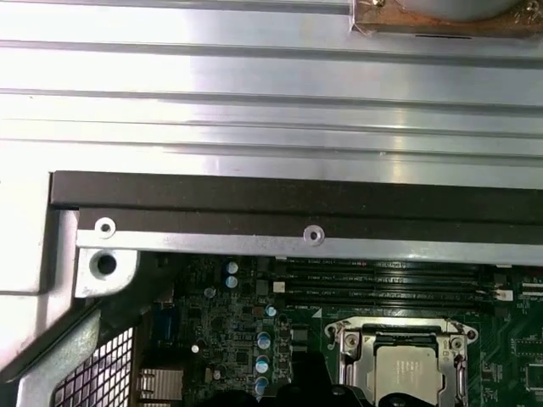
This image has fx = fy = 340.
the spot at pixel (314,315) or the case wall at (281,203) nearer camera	the case wall at (281,203)
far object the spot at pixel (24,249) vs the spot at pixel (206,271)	the spot at pixel (206,271)
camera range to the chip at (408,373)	21.1 cm
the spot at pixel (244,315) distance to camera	22.1 cm
